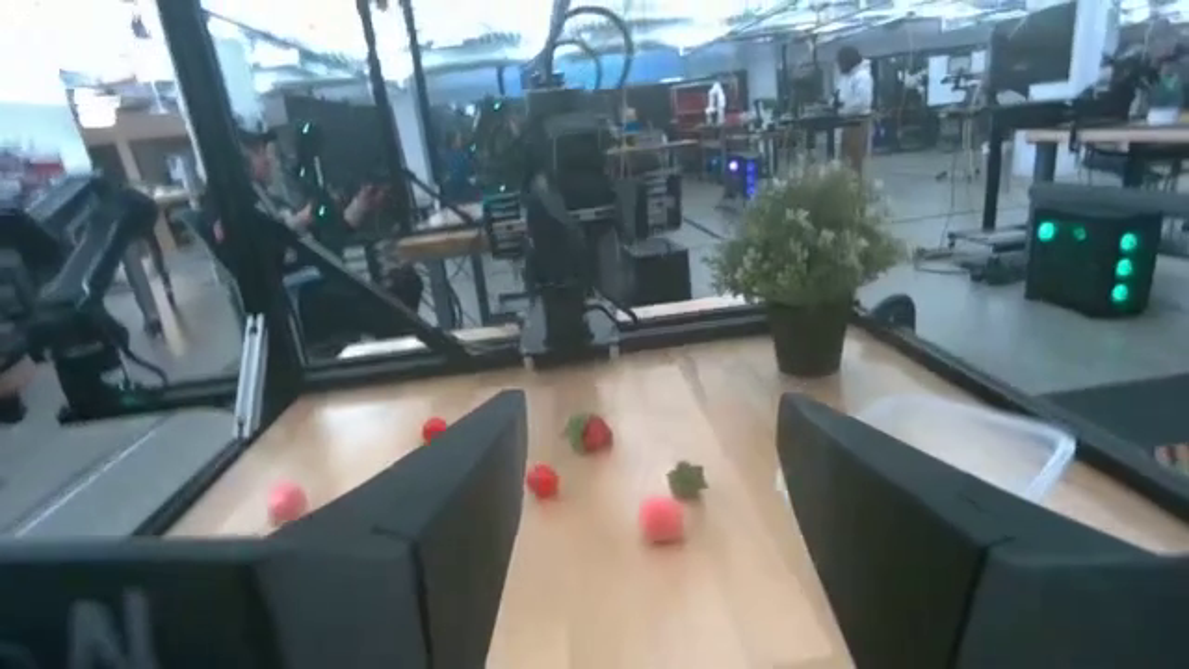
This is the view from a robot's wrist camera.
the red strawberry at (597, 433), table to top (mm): 22
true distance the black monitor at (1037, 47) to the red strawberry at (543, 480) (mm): 4549
